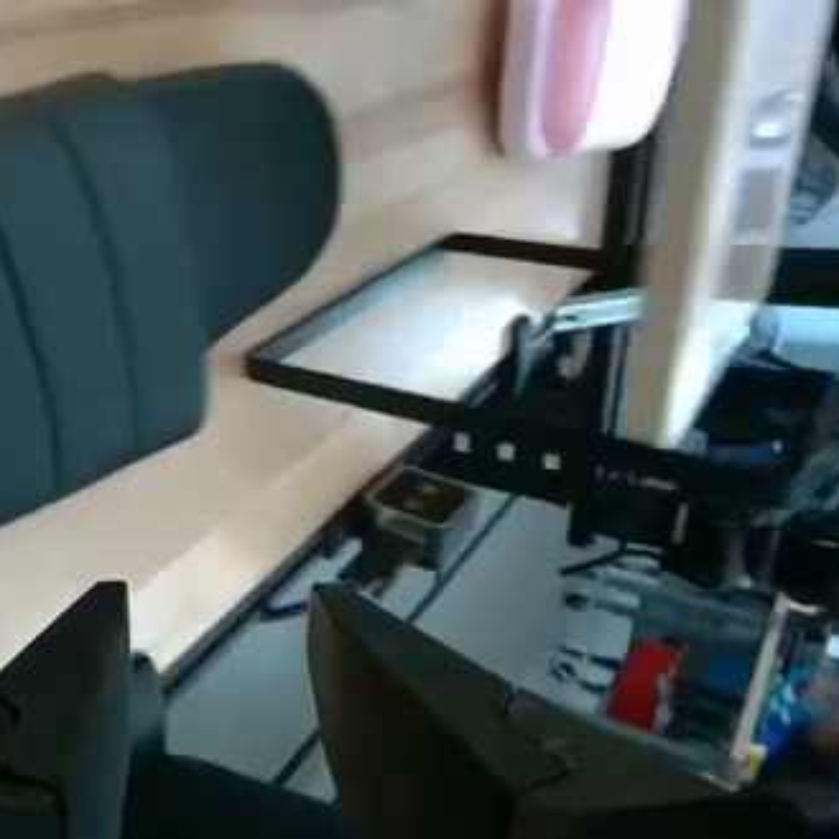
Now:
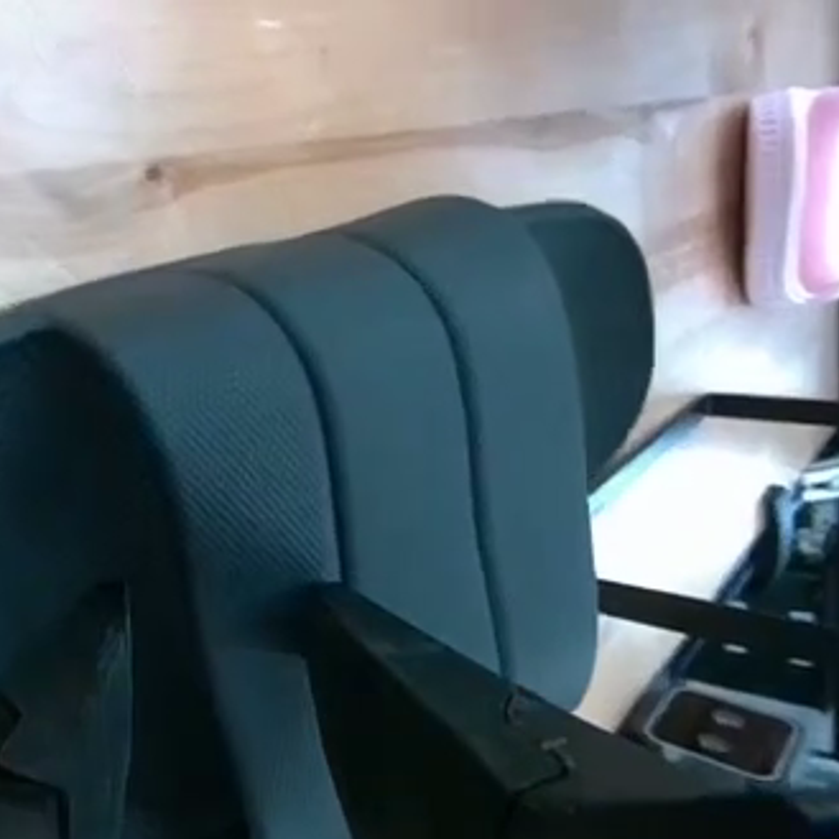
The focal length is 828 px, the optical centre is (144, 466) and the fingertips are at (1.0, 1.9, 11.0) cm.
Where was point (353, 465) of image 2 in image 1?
[25, 277]
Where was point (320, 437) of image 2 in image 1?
out of view
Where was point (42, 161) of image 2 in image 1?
out of view
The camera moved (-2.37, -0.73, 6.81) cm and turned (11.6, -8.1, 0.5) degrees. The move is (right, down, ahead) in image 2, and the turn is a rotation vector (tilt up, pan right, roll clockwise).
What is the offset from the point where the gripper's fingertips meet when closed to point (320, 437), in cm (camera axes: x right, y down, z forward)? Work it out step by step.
Same point in image 1: out of view, so can't triangulate
Estimated depth ≈ 10.9 cm
Right of the camera = (x - centre x) · depth / focal length = (320 - 144) · 10.9 / 828 = 2.3 cm
Down from the camera = (y - centre y) · depth / focal length = (437 - 466) · 10.9 / 828 = -0.4 cm
From the fingertips = (right, down, depth) - fingertips = (2.3, -0.4, 10.9) - (1.0, 1.9, 11.0) = (1.3, -2.3, -0.1) cm
Between the fingers? no
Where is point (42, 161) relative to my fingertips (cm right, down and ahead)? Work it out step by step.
Same point in image 1: out of view, so can't triangulate
Estimated depth ≈ 13.3 cm
Right of the camera = (x - centre x) · depth / focal length = (42 - 144) · 13.3 / 828 = -1.6 cm
Down from the camera = (y - centre y) · depth / focal length = (161 - 466) · 13.3 / 828 = -4.9 cm
From the fingertips = (right, down, depth) - fingertips = (-1.6, -4.9, 13.3) - (1.0, 1.9, 11.0) = (-2.6, -6.8, 2.3) cm
Between the fingers? no
